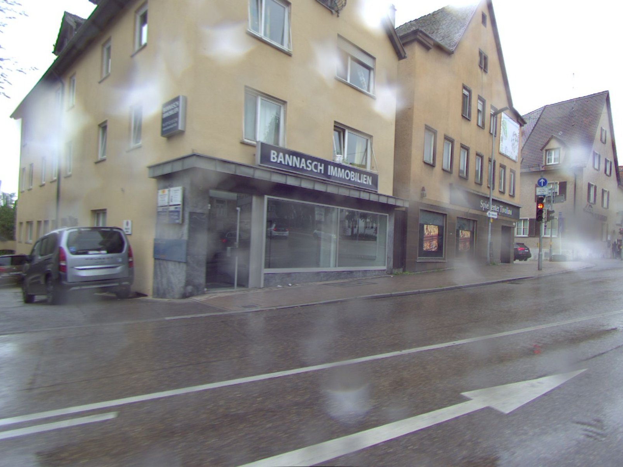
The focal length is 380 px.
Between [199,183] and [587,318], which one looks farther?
[199,183]

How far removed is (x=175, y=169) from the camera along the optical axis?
9.37 metres

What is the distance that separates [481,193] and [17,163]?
94.1 ft

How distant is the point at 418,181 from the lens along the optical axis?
16310 millimetres

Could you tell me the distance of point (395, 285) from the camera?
33.3 ft

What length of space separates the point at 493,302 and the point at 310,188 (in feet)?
19.4

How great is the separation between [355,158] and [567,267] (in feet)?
35.8

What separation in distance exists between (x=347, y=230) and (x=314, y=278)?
493 centimetres

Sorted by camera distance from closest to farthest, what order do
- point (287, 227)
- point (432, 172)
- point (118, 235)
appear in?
point (118, 235)
point (287, 227)
point (432, 172)

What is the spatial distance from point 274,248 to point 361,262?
353 centimetres

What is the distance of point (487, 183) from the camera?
20719 millimetres

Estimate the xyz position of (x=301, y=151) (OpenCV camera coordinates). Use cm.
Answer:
(-27, -225, 1102)

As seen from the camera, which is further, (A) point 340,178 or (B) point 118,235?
(A) point 340,178

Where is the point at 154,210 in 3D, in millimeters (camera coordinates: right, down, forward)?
(-3973, -553, 9844)

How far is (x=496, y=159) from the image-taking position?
2252 cm

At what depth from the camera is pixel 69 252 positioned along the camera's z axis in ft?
30.0

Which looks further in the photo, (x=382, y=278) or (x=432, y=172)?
(x=432, y=172)

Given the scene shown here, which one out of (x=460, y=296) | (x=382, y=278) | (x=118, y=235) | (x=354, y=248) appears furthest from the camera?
(x=354, y=248)

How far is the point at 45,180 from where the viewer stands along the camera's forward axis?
62.9 ft

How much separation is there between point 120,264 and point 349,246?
8.77 m

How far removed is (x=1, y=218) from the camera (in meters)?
27.6

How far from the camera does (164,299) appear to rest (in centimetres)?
835

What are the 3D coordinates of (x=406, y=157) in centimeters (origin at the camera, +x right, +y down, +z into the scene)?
(395, -301, 1580)
